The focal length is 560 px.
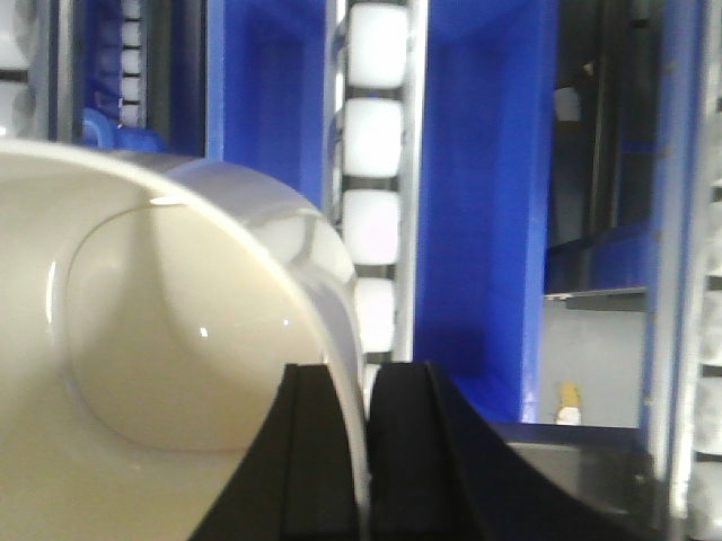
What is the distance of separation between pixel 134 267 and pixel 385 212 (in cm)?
9.8

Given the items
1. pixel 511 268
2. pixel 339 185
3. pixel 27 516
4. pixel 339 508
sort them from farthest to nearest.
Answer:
pixel 511 268 > pixel 339 185 > pixel 27 516 > pixel 339 508

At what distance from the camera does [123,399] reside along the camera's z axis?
167 millimetres

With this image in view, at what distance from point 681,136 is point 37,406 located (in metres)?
0.258

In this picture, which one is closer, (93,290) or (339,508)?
(339,508)

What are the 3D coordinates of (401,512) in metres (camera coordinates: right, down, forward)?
(0.006, 0.034, 0.074)

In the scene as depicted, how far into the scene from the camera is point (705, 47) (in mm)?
233

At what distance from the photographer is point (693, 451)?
0.767 feet

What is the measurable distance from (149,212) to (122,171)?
6.1 centimetres

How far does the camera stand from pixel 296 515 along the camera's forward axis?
7.2 cm

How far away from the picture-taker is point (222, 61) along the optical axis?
0.550 meters

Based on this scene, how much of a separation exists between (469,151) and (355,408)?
0.665 meters

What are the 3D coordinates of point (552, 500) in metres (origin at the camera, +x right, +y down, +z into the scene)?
(0.024, 0.031, 0.069)

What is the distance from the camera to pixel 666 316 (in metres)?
0.240

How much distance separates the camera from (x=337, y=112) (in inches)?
8.79

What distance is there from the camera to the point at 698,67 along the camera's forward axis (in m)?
0.236

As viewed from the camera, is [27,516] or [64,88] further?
[64,88]

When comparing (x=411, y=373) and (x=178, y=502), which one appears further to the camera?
(x=178, y=502)

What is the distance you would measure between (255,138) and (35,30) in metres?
0.482

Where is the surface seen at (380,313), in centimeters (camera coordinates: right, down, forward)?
(0.9, 2.5, 22.4)

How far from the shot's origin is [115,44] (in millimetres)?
731

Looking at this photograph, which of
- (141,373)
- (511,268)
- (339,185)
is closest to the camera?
(141,373)

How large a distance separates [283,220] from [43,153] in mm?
43
